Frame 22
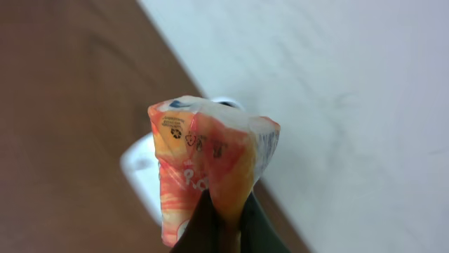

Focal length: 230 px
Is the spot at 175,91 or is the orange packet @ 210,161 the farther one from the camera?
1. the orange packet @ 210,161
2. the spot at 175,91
2.
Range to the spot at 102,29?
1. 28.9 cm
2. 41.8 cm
1.
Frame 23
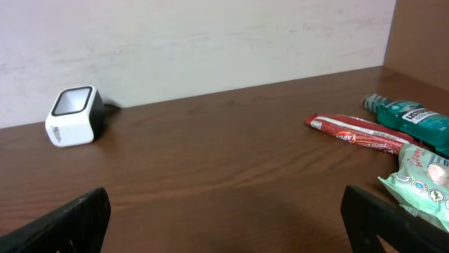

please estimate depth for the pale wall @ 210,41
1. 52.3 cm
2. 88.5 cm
1.
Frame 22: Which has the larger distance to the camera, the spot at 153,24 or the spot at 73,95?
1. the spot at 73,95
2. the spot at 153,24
2.
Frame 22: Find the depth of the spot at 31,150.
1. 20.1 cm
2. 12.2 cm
1.
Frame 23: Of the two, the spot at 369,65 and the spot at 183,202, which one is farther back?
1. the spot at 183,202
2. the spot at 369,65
2.
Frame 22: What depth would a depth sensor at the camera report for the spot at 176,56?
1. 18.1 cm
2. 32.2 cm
2.
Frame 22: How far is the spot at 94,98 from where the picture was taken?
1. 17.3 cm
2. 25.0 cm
2.
